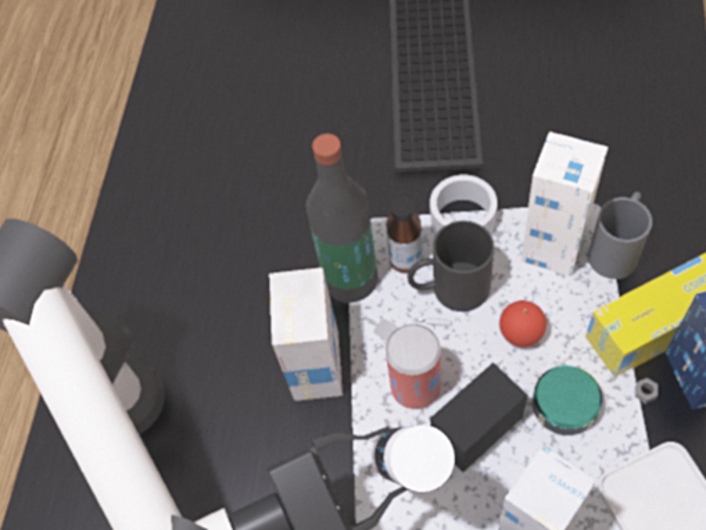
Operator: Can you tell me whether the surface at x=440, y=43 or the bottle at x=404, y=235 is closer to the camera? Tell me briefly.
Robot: The bottle at x=404, y=235, I think.
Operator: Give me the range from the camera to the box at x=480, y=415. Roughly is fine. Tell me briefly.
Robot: The camera is 104 cm from the box at x=480, y=415.
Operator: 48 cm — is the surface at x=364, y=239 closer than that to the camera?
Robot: No
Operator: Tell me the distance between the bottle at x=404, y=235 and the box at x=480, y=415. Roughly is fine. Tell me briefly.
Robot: About 26 cm, straight-line.
